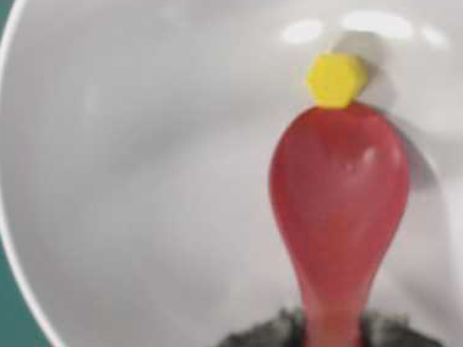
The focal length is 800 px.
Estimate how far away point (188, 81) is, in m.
0.220
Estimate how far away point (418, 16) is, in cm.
20.9
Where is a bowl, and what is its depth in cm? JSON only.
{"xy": [140, 268], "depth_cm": 21.4}
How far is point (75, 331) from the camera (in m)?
0.196
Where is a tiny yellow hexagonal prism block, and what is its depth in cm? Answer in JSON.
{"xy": [337, 81], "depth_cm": 20.0}
